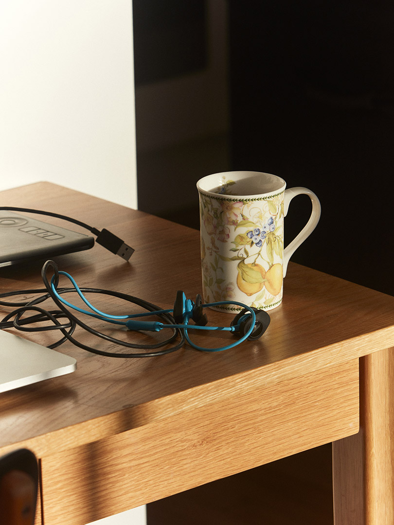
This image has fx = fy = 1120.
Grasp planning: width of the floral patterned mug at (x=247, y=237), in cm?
7.9 centimetres
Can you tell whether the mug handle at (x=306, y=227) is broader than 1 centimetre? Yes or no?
yes
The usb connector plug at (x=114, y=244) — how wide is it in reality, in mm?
15 millimetres
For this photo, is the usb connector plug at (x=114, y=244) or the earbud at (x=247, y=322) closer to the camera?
the earbud
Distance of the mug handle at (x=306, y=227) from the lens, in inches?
35.8 inches
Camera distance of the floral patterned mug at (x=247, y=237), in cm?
85.1 centimetres
